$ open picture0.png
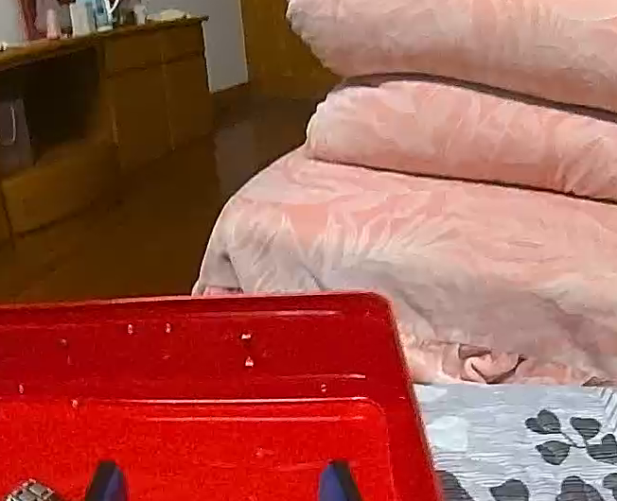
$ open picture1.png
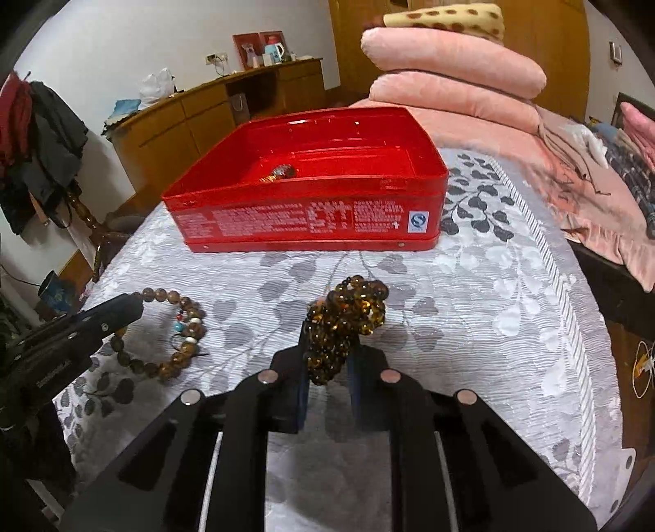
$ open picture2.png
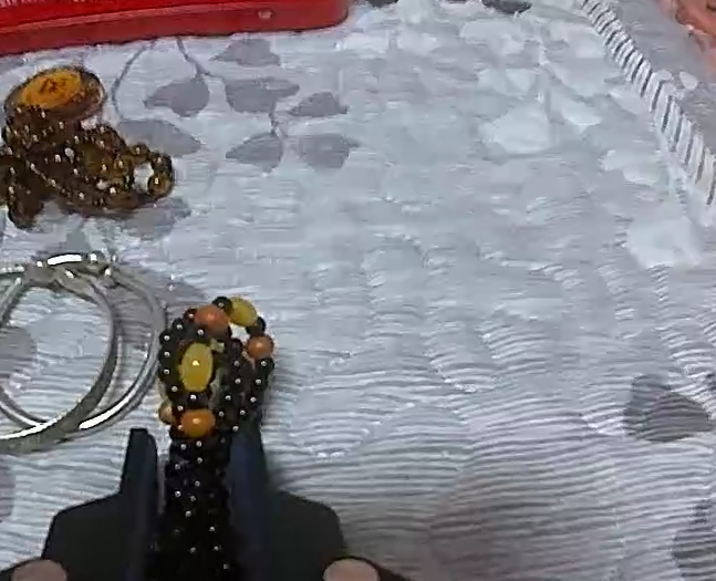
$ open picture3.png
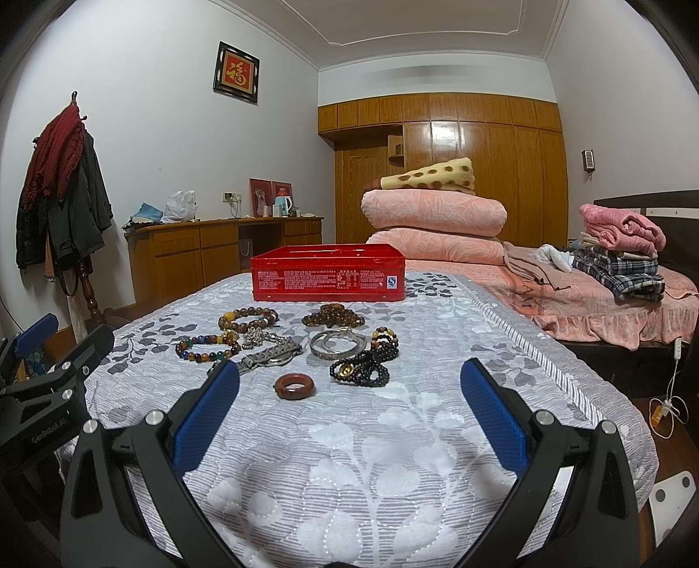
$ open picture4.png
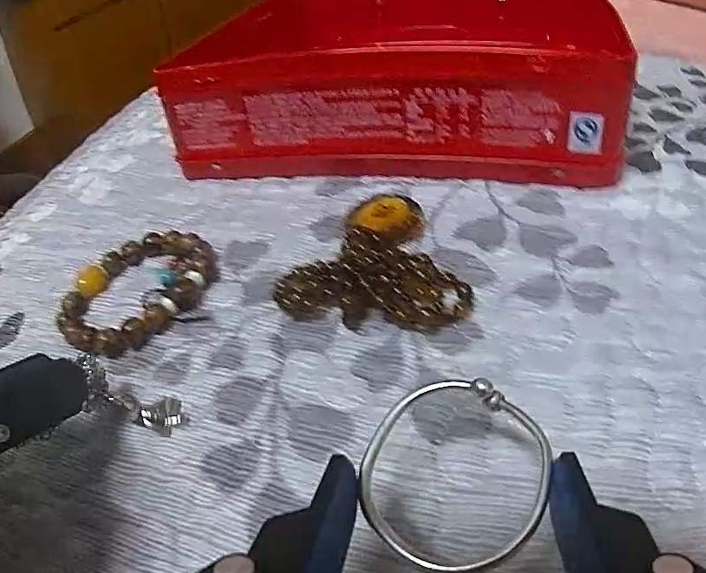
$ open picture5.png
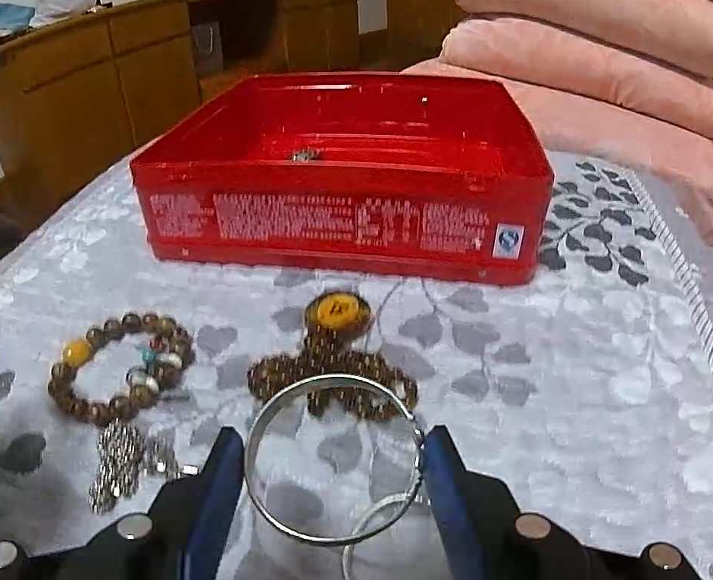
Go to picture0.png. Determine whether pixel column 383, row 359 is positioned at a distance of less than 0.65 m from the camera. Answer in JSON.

{"answer": true}

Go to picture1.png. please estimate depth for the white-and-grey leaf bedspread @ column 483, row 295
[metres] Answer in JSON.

{"answer_m": 0.162}

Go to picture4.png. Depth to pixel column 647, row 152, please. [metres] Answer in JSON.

{"answer_m": 0.260}

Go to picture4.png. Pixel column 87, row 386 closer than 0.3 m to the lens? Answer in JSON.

{"answer": true}

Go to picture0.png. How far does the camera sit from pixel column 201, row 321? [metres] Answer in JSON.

{"answer_m": 0.291}

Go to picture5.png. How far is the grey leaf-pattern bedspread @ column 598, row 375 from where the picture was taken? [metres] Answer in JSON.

{"answer_m": 0.207}

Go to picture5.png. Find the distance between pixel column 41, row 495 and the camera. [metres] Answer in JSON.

{"answer_m": 0.154}

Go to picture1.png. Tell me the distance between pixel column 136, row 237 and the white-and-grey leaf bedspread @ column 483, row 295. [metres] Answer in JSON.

{"answer_m": 0.412}

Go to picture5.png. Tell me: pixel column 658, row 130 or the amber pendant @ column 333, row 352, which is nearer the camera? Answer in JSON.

{"answer": "amber pendant @ column 333, row 352"}

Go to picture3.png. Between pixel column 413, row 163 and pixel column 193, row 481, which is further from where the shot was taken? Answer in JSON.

{"answer": "pixel column 413, row 163"}

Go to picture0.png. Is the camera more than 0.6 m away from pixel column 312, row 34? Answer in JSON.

{"answer": true}

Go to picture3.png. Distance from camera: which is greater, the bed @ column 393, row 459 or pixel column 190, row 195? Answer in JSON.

{"answer": "pixel column 190, row 195"}

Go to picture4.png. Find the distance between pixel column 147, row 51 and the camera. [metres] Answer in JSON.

{"answer_m": 1.512}

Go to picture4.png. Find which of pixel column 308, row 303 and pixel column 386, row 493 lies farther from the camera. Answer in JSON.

{"answer": "pixel column 308, row 303"}

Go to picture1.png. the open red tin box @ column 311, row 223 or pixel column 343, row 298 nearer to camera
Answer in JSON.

{"answer": "pixel column 343, row 298"}

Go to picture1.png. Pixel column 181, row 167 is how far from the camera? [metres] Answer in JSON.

{"answer_m": 1.323}

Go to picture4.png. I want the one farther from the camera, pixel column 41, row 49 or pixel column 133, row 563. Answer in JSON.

{"answer": "pixel column 41, row 49"}

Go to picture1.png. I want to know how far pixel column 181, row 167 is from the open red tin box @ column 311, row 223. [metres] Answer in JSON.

{"answer_m": 1.587}

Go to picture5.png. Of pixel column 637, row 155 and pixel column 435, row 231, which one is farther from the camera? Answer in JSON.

{"answer": "pixel column 637, row 155"}

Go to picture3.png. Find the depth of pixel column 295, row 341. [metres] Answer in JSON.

{"answer_m": 0.278}

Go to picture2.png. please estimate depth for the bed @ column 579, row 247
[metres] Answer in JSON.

{"answer_m": 0.183}

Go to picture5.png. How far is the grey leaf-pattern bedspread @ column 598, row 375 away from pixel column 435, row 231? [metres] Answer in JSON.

{"answer_m": 0.114}

